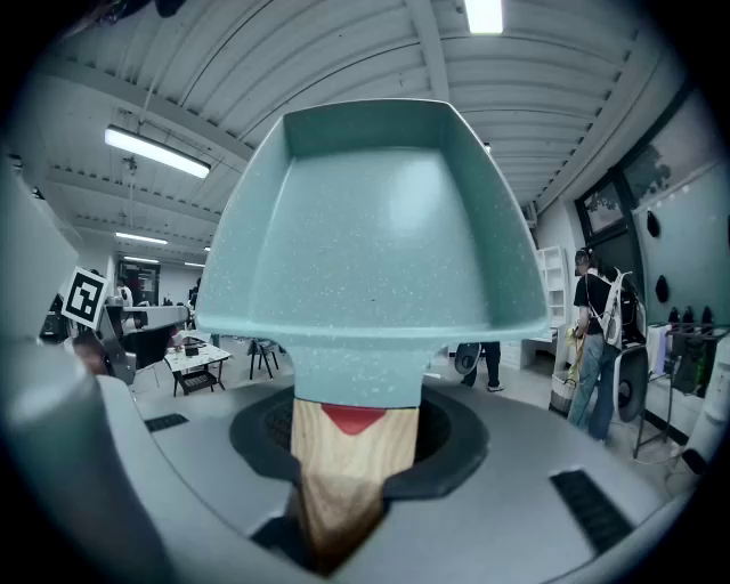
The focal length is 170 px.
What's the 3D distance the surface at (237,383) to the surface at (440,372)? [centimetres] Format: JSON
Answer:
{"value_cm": 330.4}
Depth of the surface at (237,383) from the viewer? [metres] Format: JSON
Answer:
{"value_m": 2.167}
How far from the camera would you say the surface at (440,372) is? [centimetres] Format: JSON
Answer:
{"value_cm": 261.3}
